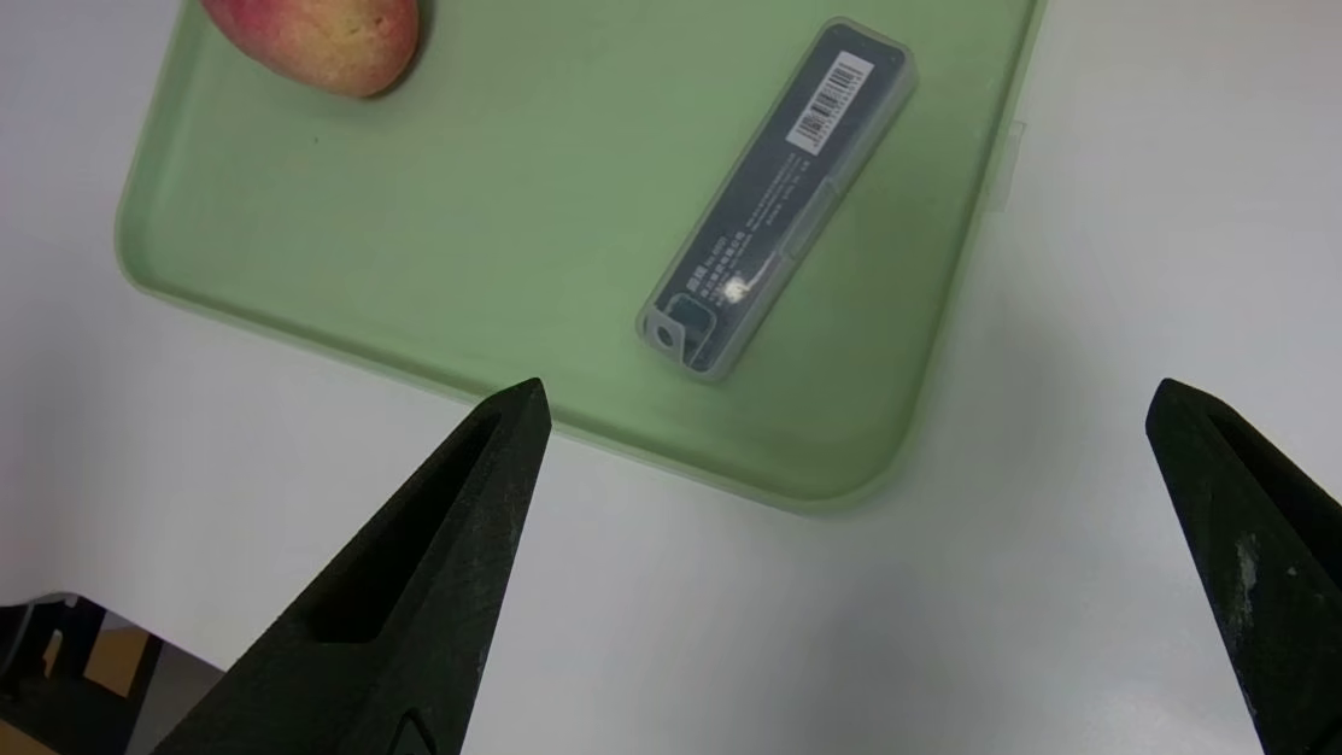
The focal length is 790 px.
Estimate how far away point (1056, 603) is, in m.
0.233
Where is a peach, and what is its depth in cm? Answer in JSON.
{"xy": [334, 44], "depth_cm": 29.0}
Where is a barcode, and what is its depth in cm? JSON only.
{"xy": [844, 80], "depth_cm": 25.2}
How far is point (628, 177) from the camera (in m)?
0.290
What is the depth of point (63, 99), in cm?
39.6
